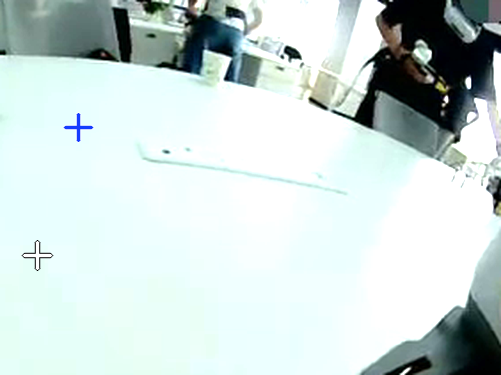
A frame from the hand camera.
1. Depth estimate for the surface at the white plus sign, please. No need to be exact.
0.22 m from the camera.
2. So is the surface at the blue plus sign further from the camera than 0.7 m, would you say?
No.
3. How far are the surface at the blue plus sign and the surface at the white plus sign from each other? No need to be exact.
Straight line: 0.27 m.
